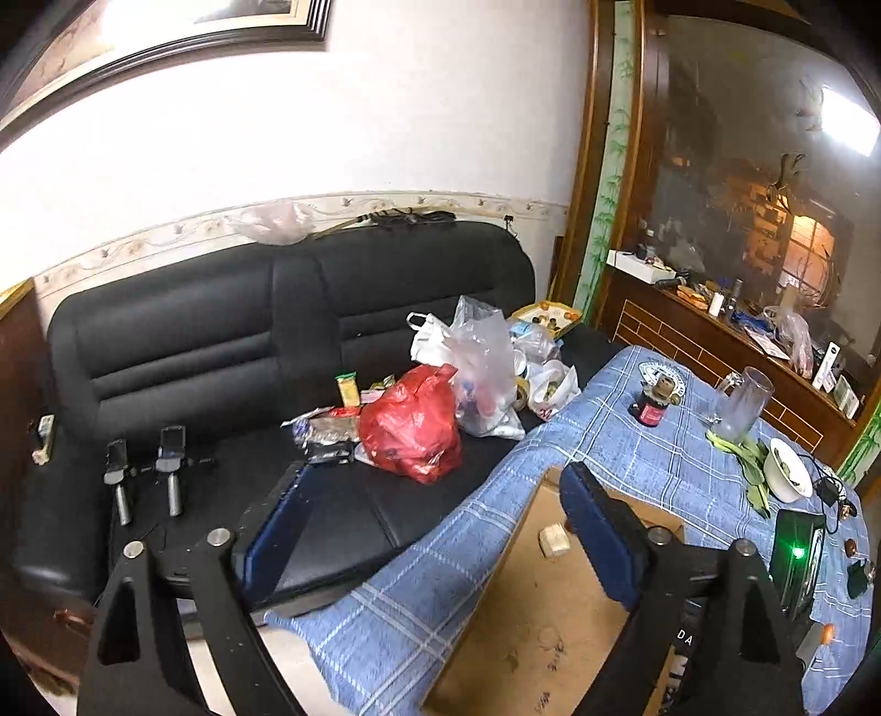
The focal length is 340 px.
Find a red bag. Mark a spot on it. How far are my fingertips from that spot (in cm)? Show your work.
Where the fingertips would meet: pixel (438, 459), depth ~ 13.1 cm
Red bag: pixel (408, 431), depth ~ 72.3 cm
Forward = object depth - fingertip depth = 72.3 - 13.1 = 59.2 cm
Right of the fingertips ~ -6.7 cm
Down from the fingertips ~ 9.6 cm
Straight-line distance = sqrt(forward**2 + right**2 + down**2) = sqrt(59.2**2 + (-6.7)**2 + 9.6**2) = 60.3 cm
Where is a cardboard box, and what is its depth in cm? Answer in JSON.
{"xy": [543, 630], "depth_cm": 23.6}
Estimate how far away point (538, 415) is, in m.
0.979
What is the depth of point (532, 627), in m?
0.239
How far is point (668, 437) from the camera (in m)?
0.489
